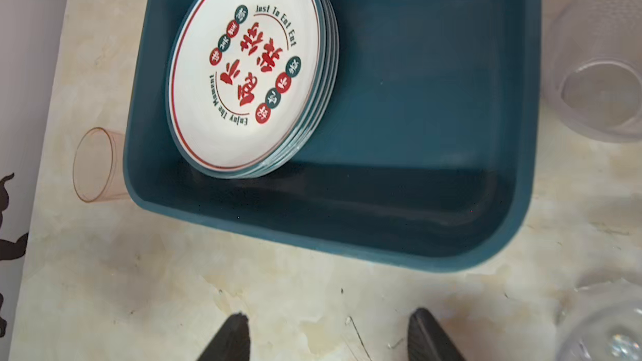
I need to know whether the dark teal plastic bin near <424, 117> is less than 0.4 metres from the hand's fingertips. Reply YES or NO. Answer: YES
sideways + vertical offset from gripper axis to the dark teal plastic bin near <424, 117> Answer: 0.080 metres right; 0.027 metres down
